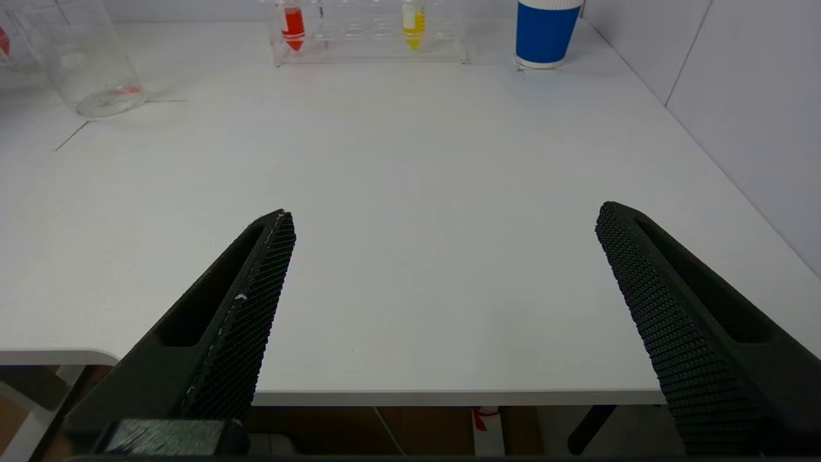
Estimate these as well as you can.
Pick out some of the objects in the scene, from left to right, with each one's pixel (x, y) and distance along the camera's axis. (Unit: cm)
- clear glass beaker: [76, 43], 38.5 cm
- clear test tube rack: [336, 31], 58.3 cm
- blue paper cup: [545, 28], 45.7 cm

